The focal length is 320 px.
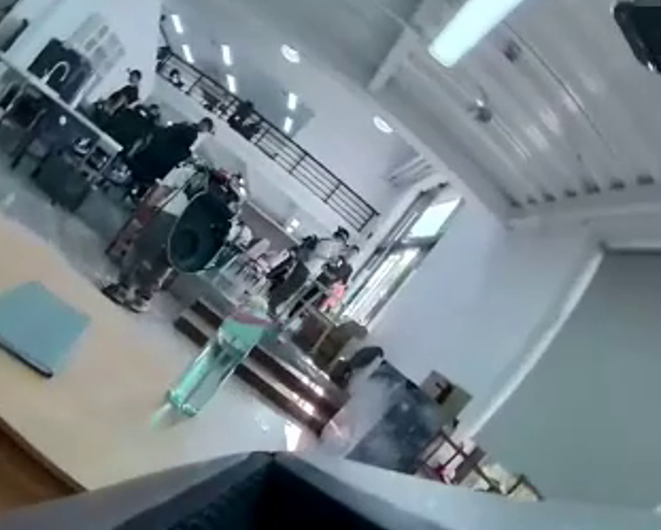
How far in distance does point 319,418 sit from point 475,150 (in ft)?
8.871

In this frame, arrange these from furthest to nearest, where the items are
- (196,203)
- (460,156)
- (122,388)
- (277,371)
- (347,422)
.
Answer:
(460,156) > (277,371) > (347,422) > (196,203) > (122,388)

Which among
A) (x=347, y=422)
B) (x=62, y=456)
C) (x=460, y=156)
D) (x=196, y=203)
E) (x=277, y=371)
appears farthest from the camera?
(x=460, y=156)

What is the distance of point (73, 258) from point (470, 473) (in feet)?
9.565

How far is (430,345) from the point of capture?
2896 millimetres

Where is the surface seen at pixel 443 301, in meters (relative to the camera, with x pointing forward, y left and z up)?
(3.264, -1.150, -0.355)

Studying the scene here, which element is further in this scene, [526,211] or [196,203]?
[526,211]

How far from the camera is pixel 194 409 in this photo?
0.543m

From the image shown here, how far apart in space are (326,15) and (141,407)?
325.2 cm

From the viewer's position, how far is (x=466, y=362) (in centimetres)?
238.1

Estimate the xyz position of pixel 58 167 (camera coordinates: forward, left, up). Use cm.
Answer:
(224.0, 244.1, 97.1)

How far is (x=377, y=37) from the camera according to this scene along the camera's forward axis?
2.455 metres

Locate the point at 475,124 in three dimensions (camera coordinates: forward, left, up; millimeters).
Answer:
(2627, -1255, 1189)

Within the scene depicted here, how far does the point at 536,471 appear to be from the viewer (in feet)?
5.009

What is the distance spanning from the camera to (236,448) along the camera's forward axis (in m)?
0.556

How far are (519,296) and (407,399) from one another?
4.144 feet

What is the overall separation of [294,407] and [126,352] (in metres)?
1.913

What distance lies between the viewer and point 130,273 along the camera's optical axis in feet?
5.568

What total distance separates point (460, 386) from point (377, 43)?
9.213 ft

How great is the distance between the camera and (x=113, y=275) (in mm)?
1920

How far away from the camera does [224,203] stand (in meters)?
1.692

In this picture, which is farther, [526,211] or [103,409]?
[526,211]

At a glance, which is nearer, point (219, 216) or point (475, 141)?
point (219, 216)
